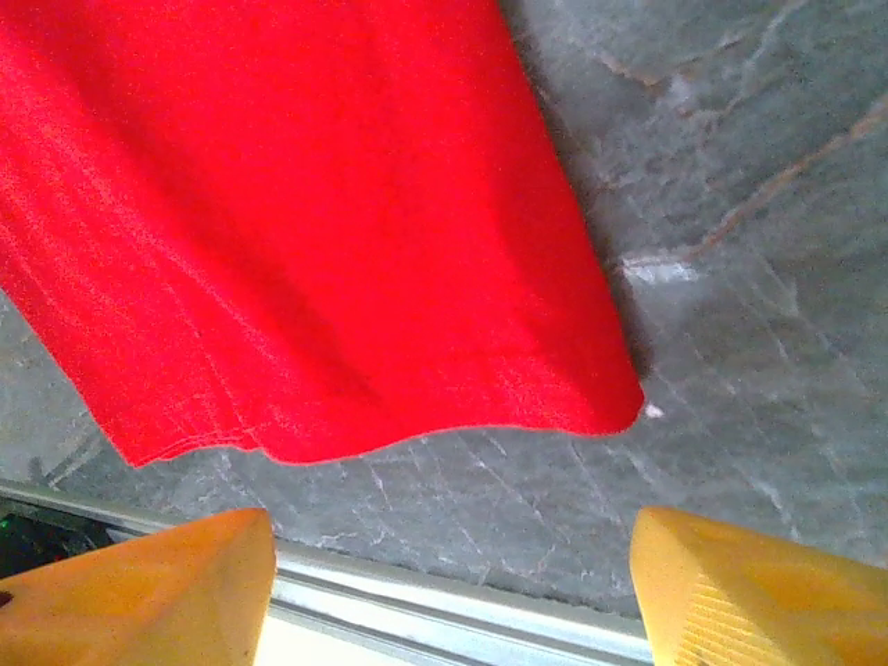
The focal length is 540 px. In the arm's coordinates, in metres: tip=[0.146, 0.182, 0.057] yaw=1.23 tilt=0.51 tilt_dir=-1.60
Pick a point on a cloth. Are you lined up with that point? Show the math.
Cloth: at (294, 239)
Spot straight below the gripper: (524, 411)
Error right in the image ≈ -0.061 m
Error up in the image ≈ 0.026 m
Image right, in the arm's axes = (cos(yaw), sin(yaw)) = (cos(1.23), sin(1.23)) = (0.334, 0.942)
Image up, in the arm's axes = (-sin(yaw), cos(yaw)) = (-0.942, 0.334)
Move = error right × image right + error up × image up = -0.061 × (0.334, 0.942) + 0.026 × (-0.942, 0.334) = (-0.045, -0.049) m
New position = tip + move = (0.146, 0.182) + (-0.045, -0.049) = (0.101, 0.133) m
Length of the move = √((-0.045)² + (-0.049)²) = 0.067 m
Lined up (within 0.02 m)? 0.067 ≥ 0.02, so no
